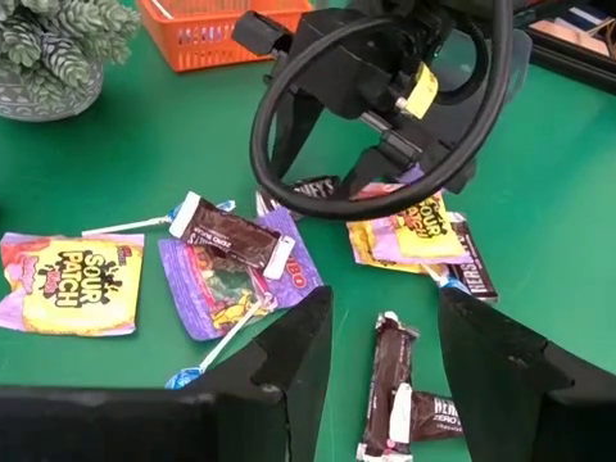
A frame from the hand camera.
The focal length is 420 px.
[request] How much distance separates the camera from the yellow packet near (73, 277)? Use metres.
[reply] 0.246 m
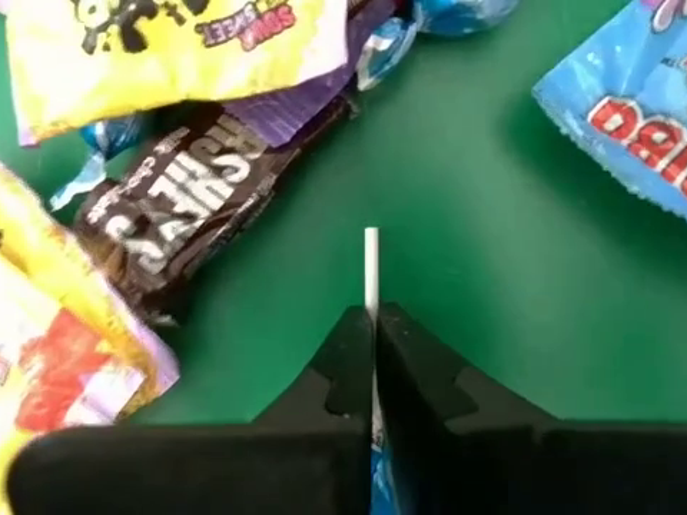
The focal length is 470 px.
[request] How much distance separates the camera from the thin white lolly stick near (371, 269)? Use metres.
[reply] 0.111 m
